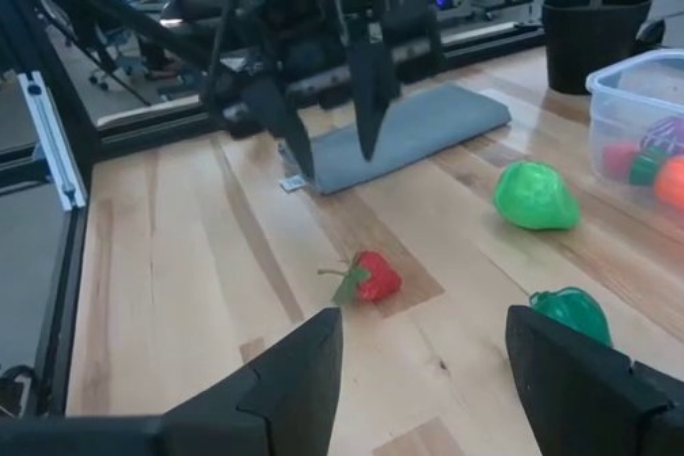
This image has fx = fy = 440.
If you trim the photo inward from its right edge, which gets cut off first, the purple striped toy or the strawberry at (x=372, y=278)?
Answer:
The purple striped toy.
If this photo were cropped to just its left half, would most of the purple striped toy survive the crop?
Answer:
No.
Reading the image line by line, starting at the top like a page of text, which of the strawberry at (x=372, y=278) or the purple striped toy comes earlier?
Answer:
The purple striped toy.
